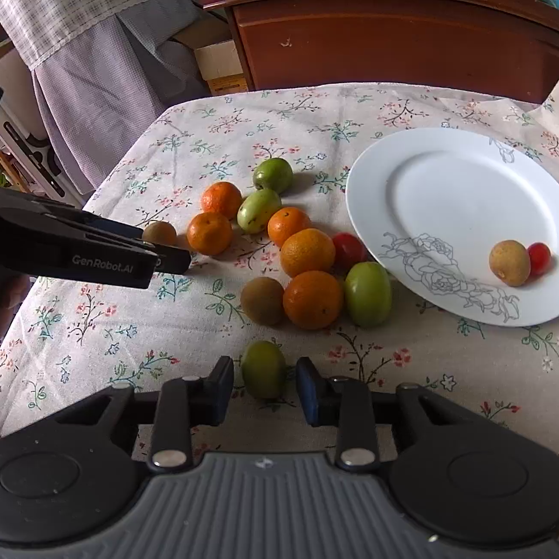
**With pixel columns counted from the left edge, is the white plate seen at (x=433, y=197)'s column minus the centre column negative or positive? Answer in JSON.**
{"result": "positive"}

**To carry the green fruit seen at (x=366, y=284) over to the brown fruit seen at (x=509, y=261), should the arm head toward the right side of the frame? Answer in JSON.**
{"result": "yes"}

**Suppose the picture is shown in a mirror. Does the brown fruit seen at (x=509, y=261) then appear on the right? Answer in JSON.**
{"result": "no"}

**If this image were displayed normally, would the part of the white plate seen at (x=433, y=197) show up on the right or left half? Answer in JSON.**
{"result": "right"}

